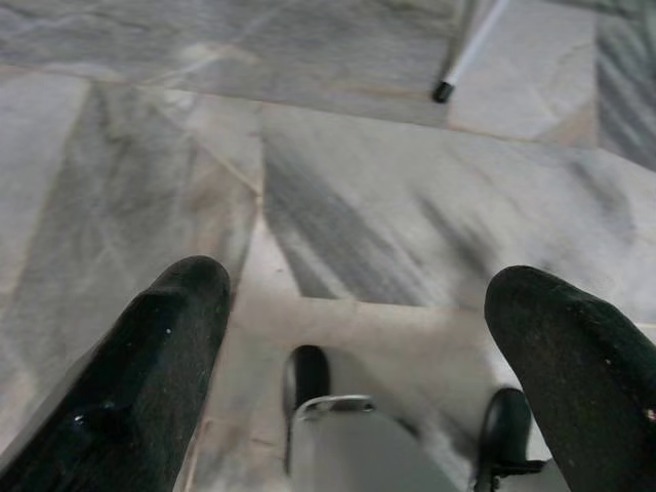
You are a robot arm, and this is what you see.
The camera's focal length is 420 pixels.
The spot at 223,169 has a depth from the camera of 0.677 m.
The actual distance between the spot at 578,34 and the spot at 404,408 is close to 0.809 m.
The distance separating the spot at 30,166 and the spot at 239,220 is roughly 0.332 m.
